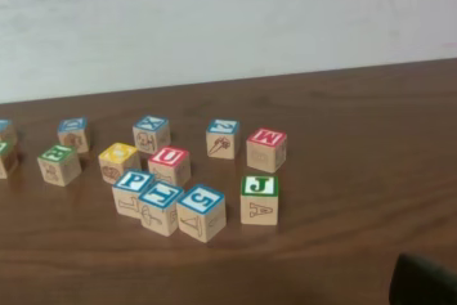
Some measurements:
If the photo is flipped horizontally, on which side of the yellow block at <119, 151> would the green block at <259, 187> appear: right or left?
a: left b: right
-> a
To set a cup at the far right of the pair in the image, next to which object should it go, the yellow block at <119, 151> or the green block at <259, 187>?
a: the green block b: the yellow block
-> a
